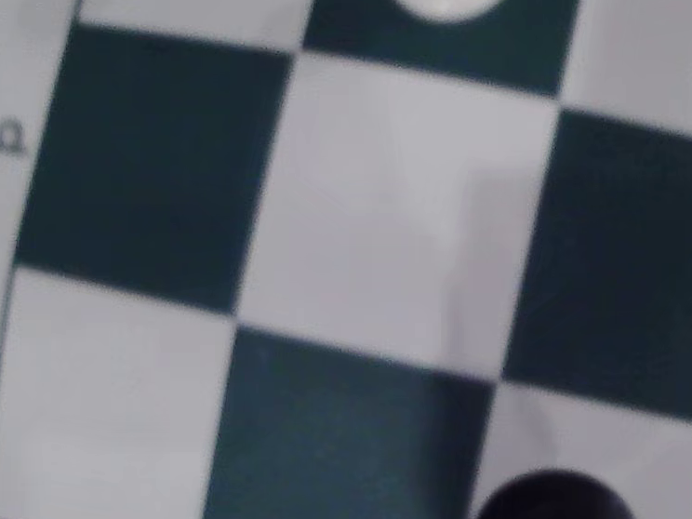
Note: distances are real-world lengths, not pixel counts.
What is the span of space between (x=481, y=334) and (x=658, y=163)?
0.110 feet

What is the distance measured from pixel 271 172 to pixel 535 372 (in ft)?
0.15

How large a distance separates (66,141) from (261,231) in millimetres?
35

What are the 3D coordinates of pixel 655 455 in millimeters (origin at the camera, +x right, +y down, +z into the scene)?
(41, 26, 149)

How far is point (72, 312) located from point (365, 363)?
0.04 metres

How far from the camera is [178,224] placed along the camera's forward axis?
0.537 feet

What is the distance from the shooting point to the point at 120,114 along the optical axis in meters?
0.17

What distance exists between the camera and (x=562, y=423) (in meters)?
0.15

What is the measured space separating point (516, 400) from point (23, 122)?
0.09m

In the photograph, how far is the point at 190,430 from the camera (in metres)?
0.16

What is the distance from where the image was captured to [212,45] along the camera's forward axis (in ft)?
0.54

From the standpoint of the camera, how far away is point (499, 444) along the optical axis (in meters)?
0.15

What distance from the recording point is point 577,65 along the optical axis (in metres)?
0.15

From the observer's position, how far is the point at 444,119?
157mm

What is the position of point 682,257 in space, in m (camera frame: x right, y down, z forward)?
(0.045, -0.001, 0.150)

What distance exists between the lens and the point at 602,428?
5.94 inches

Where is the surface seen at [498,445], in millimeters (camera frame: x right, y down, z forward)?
(20, 25, 153)

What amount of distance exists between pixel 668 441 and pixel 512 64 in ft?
0.18
